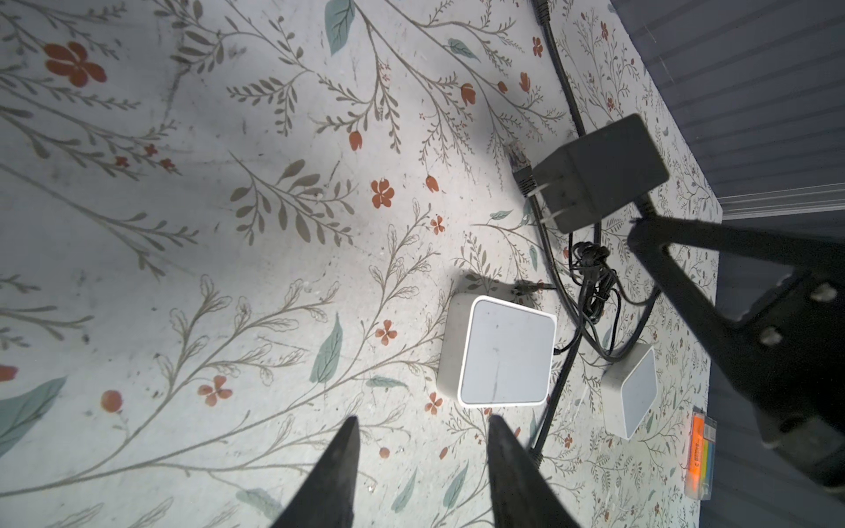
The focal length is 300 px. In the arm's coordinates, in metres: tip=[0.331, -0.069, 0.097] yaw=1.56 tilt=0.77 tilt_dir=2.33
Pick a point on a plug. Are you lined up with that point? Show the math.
Plug: at (526, 289)
Going straight down, the gripper lands at: (331, 368)
Error right in the picture ≈ 0.173 m
Error up in the picture ≈ 0.036 m
Picture right, in the arm's axes = (cos(yaw), sin(yaw)) = (cos(1.56), sin(1.56)) = (0.011, 1.000)
Picture up, in the arm's axes = (-sin(yaw), cos(yaw)) = (-1.000, 0.011)
Move = error right * picture right + error up * picture up = 0.173 * (0.011, 1.000) + 0.036 * (-1.000, 0.011) = (-0.034, 0.173) m
Target = tip + move = (0.331, -0.069) + (-0.034, 0.173) = (0.297, 0.104) m
Distance to move = sqrt((-0.034)^2 + 0.173^2) = 0.176 m
Lined up (within 0.02 m)? 0.176 >= 0.02, so no
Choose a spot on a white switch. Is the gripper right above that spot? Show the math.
White switch: at (504, 351)
Going straight down, the gripper lands at: (331, 368)
Error right in the picture ≈ 0.118 m
Error up in the picture ≈ -0.004 m
Picture right, in the arm's axes = (cos(yaw), sin(yaw)) = (cos(1.56), sin(1.56)) = (0.011, 1.000)
Picture up, in the arm's axes = (-sin(yaw), cos(yaw)) = (-1.000, 0.011)
Move = error right * picture right + error up * picture up = 0.118 * (0.011, 1.000) + (-0.004) * (-1.000, 0.011) = (0.005, 0.118) m
Target = tip + move = (0.331, -0.069) + (0.005, 0.118) = (0.336, 0.049) m
Distance to move = sqrt(0.005^2 + 0.118^2) = 0.118 m
Lined up (within 0.02 m)? 0.118 >= 0.02, so no
